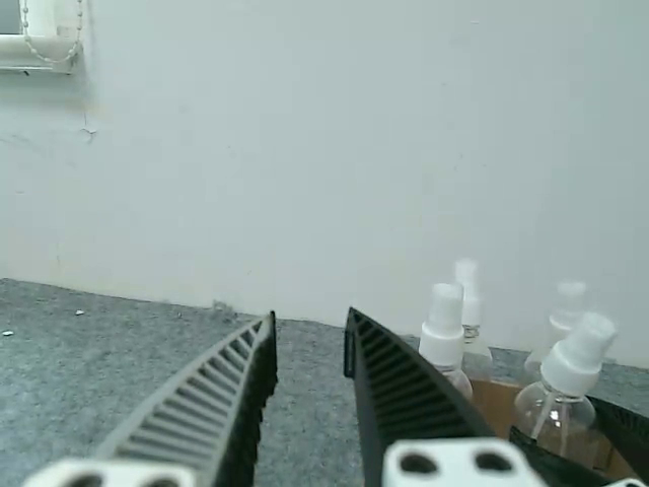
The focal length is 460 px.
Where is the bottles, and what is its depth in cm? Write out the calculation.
Location: (443, 325)
Edges: (419, 344), (463, 339)
Apparent size = sqrt((463 - 419)**2 + (344 - 339)**2) = 44 px
True size ~ 2.3 cm
Depth = focal length * true size / apparent size = 460 * 2.3 / 44 = 24.0 cm
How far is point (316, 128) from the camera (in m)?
0.455
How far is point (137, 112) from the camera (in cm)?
48.3
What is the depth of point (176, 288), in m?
0.533
